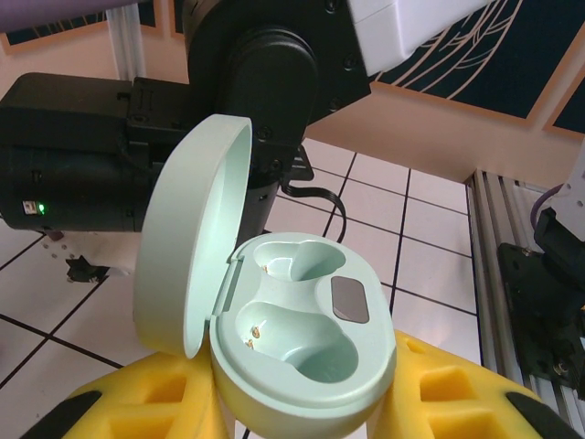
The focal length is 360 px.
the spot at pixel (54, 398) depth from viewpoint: 29 centimeters
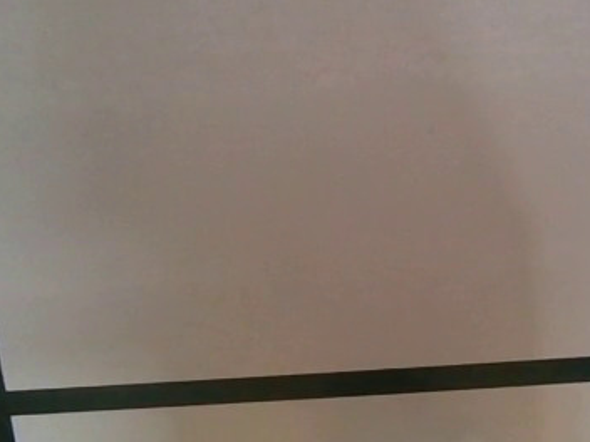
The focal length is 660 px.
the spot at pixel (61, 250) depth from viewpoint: 10 centimeters
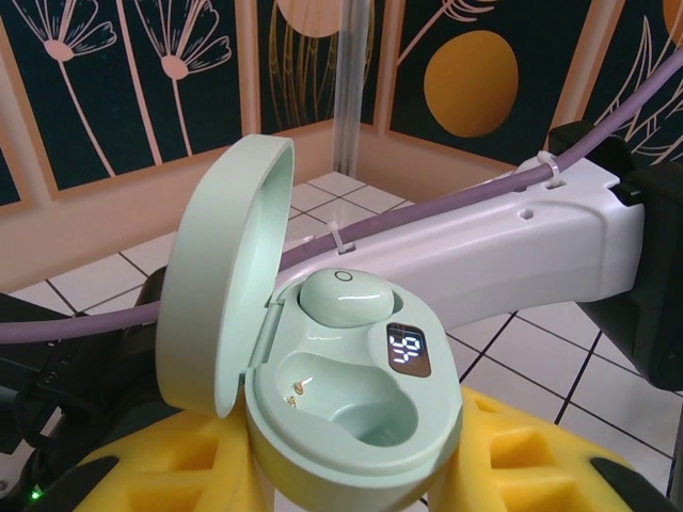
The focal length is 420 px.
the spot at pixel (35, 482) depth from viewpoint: 22 centimeters
